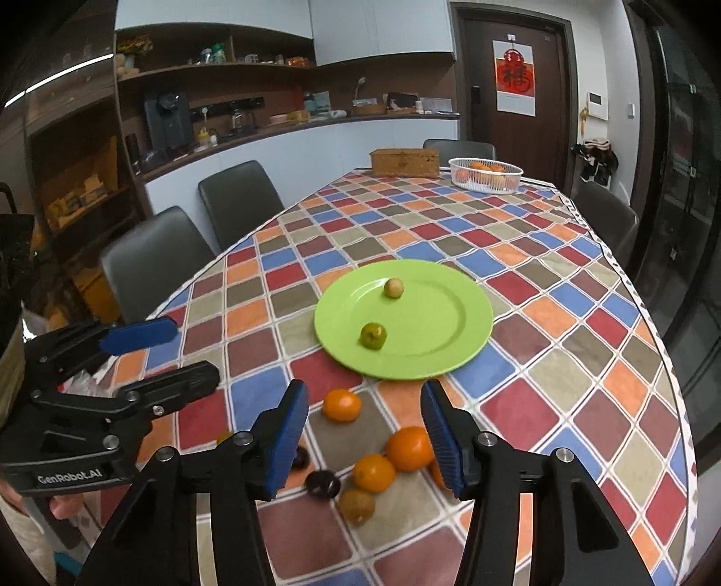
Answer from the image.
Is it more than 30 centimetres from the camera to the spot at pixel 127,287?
Yes
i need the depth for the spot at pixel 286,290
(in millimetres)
Approx. 427 millimetres
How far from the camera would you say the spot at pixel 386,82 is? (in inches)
Approx. 64.8 inches
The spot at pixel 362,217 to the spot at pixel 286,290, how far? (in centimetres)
Approx. 30.4 centimetres
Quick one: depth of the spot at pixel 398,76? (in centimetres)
Approx. 158.6 centimetres
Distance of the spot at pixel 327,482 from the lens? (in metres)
Approx. 0.183 metres
